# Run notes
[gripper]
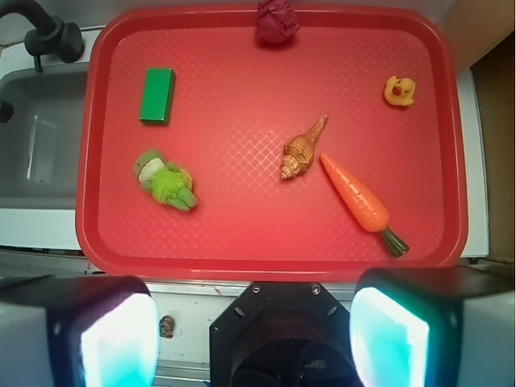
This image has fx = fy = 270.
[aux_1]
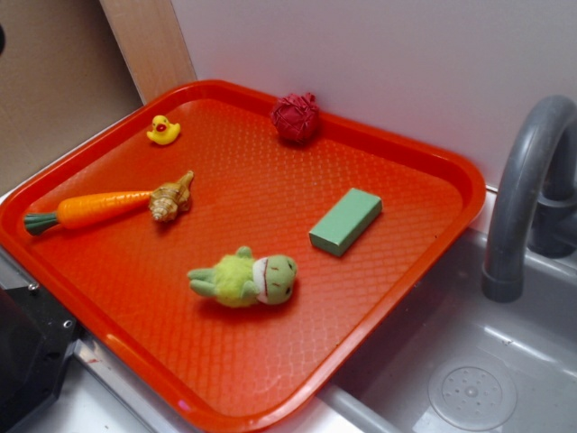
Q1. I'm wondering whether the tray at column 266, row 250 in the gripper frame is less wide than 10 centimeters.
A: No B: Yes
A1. A

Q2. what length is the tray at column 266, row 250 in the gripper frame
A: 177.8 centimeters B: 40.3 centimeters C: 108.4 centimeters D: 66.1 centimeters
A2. B

